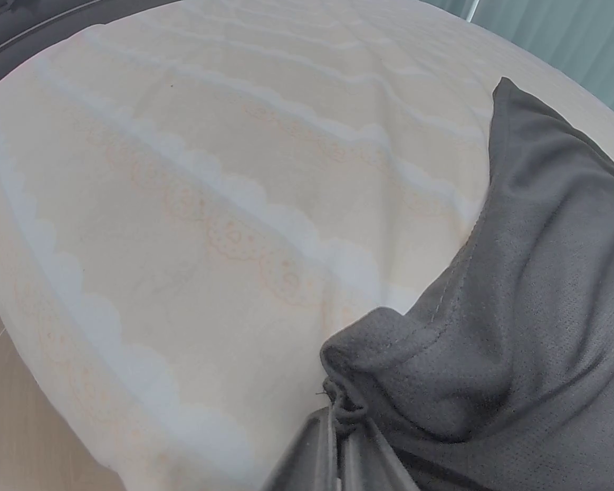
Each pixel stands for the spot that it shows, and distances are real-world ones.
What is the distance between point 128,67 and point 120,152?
0.476 feet

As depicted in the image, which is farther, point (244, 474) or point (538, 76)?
point (538, 76)

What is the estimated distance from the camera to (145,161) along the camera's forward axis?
12.9 cm

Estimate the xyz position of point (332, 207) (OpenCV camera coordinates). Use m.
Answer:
(0.011, -0.017, 0.120)

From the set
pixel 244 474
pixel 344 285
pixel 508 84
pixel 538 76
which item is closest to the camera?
pixel 244 474

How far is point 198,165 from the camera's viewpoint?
0.130m

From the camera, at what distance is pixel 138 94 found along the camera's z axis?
0.171m

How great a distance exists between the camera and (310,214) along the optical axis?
11.7 cm

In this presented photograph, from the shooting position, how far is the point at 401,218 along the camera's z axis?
0.121m

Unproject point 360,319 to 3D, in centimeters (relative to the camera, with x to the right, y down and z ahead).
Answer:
(1.8, 2.6, 9.1)

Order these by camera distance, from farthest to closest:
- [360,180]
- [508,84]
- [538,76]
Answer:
[538,76] → [508,84] → [360,180]

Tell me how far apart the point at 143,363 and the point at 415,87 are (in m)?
0.265

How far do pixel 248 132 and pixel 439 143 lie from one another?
0.393 ft

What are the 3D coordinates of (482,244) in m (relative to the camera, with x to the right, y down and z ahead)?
(0.077, -0.002, 0.106)

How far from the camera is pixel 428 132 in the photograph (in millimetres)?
169

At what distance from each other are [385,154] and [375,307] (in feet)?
0.305

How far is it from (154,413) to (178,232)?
6.7cm

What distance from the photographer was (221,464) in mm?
64

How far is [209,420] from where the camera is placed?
0.071 metres

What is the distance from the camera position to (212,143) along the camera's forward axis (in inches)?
5.52

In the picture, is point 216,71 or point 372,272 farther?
point 216,71

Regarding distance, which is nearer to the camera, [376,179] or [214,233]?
[214,233]

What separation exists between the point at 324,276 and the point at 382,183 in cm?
6.2
